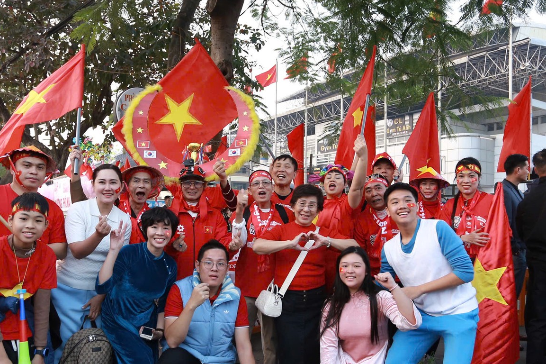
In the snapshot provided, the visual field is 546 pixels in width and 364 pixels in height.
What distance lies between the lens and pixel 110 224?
3.47 m

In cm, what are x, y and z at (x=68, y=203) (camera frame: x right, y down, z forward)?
(-227, 24, 571)

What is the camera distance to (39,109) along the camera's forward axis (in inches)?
153

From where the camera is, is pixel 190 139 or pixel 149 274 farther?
pixel 190 139

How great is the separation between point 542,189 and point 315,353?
230 centimetres

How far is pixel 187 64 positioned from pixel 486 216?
2.92 metres

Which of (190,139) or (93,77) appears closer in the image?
(190,139)

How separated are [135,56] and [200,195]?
5333 millimetres

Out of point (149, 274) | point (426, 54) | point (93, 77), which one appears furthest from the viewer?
point (93, 77)

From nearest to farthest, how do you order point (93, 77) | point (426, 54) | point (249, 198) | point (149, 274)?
point (149, 274) → point (249, 198) → point (426, 54) → point (93, 77)

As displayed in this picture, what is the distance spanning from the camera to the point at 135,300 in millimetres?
3375

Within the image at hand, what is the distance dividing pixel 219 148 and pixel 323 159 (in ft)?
109

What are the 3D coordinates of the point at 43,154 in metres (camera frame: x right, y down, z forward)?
(-1.58, -0.19, 3.55)

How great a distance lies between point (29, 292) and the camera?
2867 millimetres

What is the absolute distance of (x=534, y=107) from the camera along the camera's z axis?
33.7 metres

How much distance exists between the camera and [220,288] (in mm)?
3497

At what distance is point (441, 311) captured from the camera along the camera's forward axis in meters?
3.41

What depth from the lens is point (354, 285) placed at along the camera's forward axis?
3.41 metres

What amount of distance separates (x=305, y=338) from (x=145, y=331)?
112 centimetres

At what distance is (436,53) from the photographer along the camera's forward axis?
5951mm

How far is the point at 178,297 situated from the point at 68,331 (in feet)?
2.51

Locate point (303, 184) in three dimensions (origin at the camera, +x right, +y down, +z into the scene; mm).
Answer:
(238, 25, 4032)

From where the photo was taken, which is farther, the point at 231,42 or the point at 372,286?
the point at 231,42
